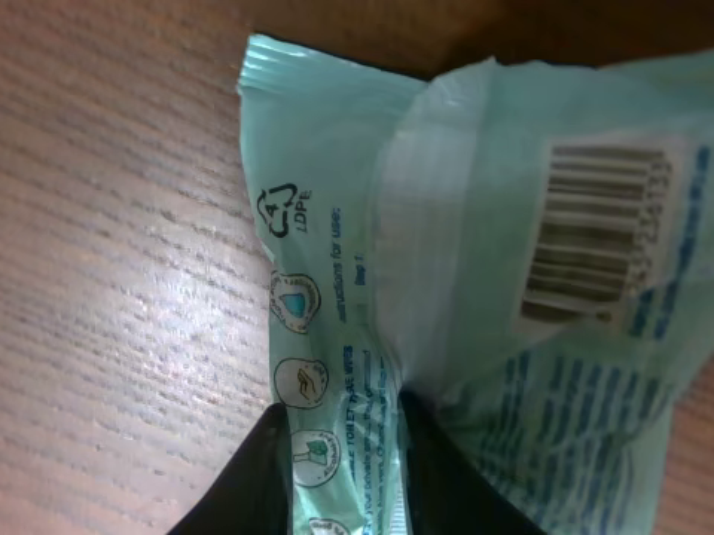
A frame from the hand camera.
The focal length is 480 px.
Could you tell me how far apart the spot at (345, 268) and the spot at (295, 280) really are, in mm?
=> 10
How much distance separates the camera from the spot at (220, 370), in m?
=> 0.10
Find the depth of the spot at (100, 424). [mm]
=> 108
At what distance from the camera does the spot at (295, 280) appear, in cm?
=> 9
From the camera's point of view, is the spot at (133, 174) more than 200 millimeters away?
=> no
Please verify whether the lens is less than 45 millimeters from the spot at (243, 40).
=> no
